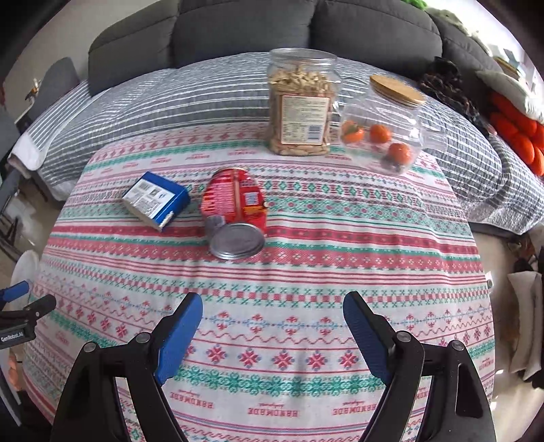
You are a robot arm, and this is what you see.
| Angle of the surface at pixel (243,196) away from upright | 60 degrees |
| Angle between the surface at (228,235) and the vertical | 8 degrees |
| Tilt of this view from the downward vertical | 36 degrees |
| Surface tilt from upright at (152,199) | 86 degrees |
